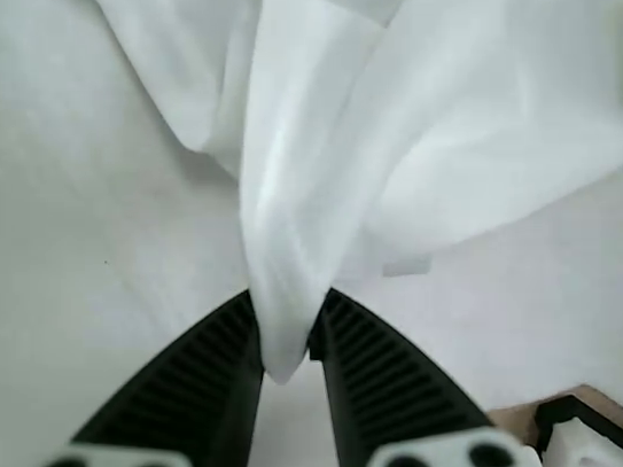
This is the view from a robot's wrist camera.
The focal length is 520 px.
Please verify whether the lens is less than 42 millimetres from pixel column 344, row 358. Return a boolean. false
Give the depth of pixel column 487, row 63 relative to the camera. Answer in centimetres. approx. 15 centimetres
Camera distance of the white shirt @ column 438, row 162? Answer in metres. approx. 0.16 metres
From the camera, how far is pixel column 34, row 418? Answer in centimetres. approx. 22 centimetres
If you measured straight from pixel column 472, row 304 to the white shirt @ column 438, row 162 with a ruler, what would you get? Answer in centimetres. approx. 6 centimetres
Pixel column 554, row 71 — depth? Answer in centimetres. approx. 15 centimetres
